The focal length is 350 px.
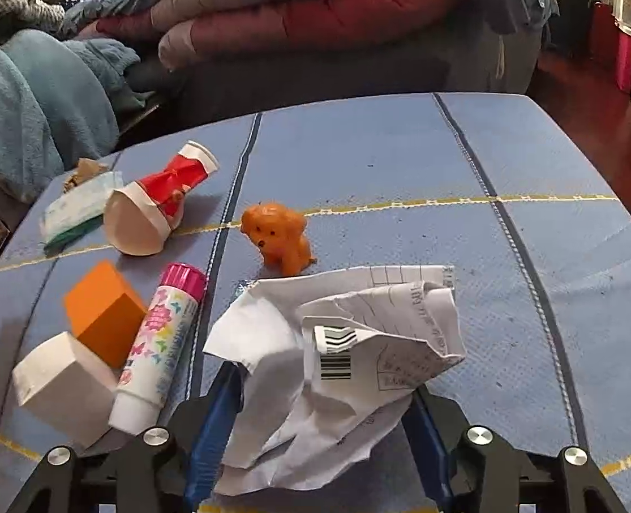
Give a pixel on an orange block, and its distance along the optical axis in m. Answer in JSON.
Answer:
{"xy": [106, 312], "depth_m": 0.140}

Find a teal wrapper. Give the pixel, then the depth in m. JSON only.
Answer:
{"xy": [78, 213], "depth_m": 0.243}

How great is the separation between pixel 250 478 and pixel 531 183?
0.738 feet

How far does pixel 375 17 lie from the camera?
32.2 centimetres

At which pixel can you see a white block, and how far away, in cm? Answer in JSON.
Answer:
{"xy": [61, 383], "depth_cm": 10.5}

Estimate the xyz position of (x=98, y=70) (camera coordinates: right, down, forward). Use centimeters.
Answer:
(-40.6, -35.8, 49.0)

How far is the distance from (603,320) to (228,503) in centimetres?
18.8

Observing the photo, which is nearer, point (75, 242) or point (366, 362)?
point (366, 362)

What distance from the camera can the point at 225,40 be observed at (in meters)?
0.47

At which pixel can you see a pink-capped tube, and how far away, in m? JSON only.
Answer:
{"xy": [163, 343], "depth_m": 0.141}

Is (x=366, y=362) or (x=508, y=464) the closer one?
(x=508, y=464)

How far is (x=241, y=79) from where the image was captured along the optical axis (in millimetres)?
517

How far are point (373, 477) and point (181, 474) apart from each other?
0.247ft

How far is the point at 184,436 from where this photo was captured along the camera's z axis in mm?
73

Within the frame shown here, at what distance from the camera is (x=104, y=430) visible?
13.0 centimetres

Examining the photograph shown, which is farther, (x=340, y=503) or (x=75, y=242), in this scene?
(x=75, y=242)

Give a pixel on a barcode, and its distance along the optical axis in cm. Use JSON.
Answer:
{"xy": [338, 343], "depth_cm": 9.1}

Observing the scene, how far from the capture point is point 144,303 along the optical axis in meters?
0.18

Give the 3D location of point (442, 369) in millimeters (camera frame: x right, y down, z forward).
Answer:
(35, 31, 88)

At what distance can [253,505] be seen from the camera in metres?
0.11

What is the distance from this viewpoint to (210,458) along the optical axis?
0.244 ft

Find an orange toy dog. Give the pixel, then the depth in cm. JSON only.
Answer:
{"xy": [279, 236], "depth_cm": 15.7}

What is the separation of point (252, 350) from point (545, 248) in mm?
157
